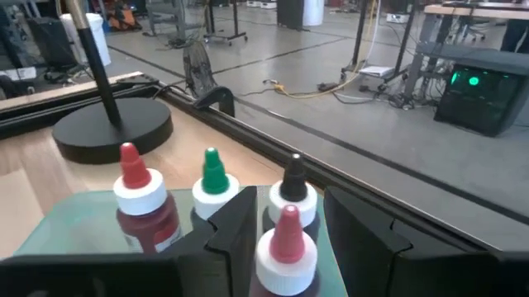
<question>How far away is the cap at 288,223 from the hand's fingertips?</question>
<answer>13 mm.</answer>
